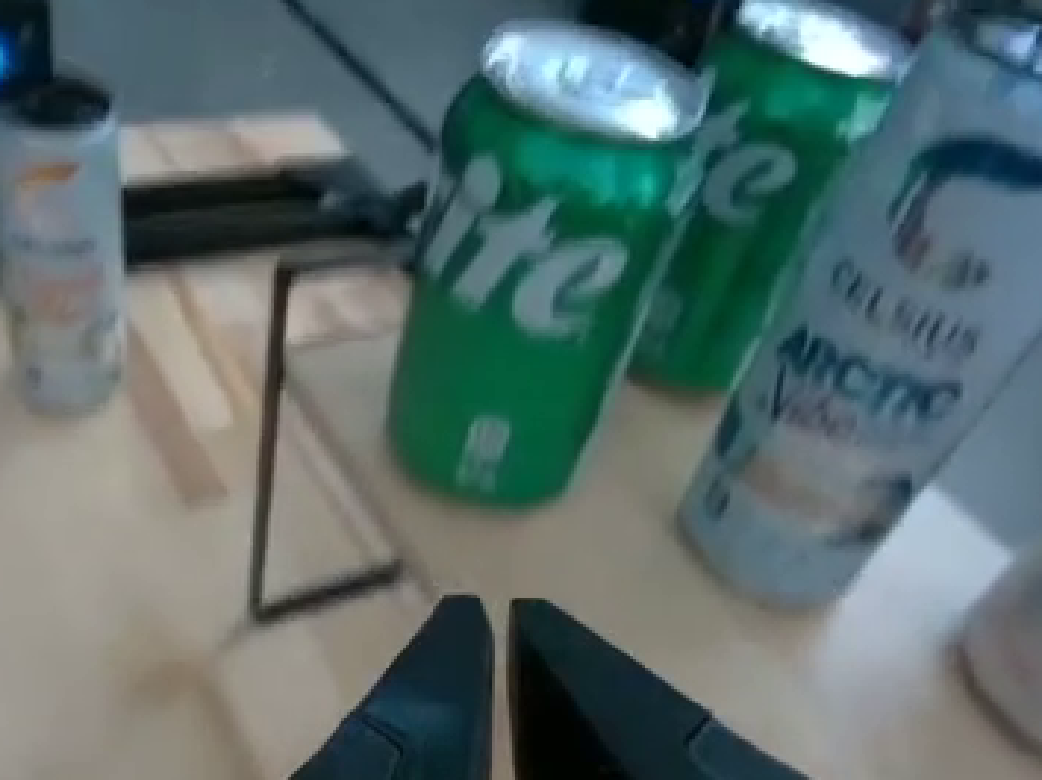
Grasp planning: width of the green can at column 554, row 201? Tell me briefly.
5.8 cm or so.

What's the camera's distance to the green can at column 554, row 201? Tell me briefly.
I'd estimate 21.5 cm.

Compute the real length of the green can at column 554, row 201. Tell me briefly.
13.0 cm end to end.

